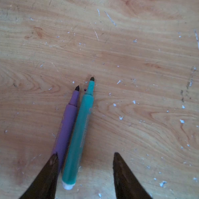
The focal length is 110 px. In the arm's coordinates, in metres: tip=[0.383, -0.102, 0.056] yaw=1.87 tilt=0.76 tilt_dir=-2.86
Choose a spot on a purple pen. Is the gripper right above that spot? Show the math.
Purple pen: at (67, 124)
Going straight down, the gripper lands at: (82, 153)
Gap right in the picture ≈ -0.018 m
Gap up in the picture ≈ 0.030 m
Picture right, in the arm's axes = (cos(yaw), sin(yaw)) = (cos(1.87), sin(1.87)) = (-0.295, 0.956)
Picture up, in the arm's axes = (-sin(yaw), cos(yaw)) = (-0.956, -0.295)
Move = gap right × picture right + gap up × picture up = -0.018 × (-0.295, 0.956) + 0.030 × (-0.956, -0.295) = (-0.023, -0.026) m
New position = tip + move = (0.383, -0.102) + (-0.023, -0.026) = (0.360, -0.128) m
Length of the move = √((-0.023)² + (-0.026)²) = 0.035 m
Lined up (within 0.02 m)? 0.035 ≥ 0.02, so no
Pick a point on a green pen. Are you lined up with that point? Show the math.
Green pen: at (79, 130)
Going straight down, the gripper lands at: (82, 153)
Gap right in the picture ≈ -0.003 m
Gap up in the picture ≈ 0.023 m
Picture right, in the arm's axes = (cos(yaw), sin(yaw)) = (cos(1.87), sin(1.87)) = (-0.295, 0.956)
Picture up, in the arm's axes = (-sin(yaw), cos(yaw)) = (-0.956, -0.295)
Move = gap right × picture right + gap up × picture up = -0.003 × (-0.295, 0.956) + 0.023 × (-0.956, -0.295) = (-0.021, -0.010) m
New position = tip + move = (0.383, -0.102) + (-0.021, -0.010) = (0.362, -0.112) m
Length of the move = √((-0.021)² + (-0.010)²) = 0.023 m
Lined up (within 0.02 m)? 0.023 ≥ 0.02, so no
